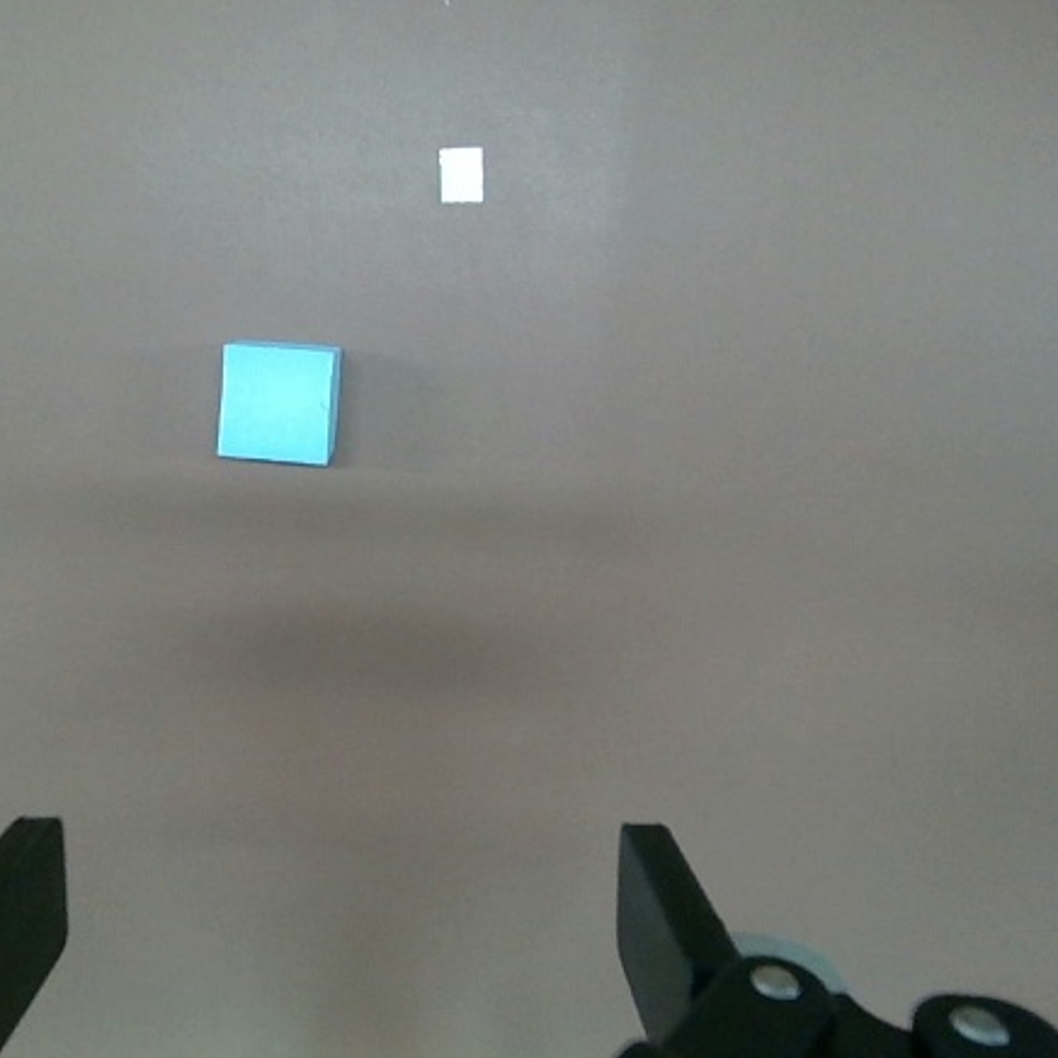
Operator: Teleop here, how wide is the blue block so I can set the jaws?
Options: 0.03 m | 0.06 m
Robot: 0.06 m
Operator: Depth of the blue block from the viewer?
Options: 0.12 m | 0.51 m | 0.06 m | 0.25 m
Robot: 0.51 m
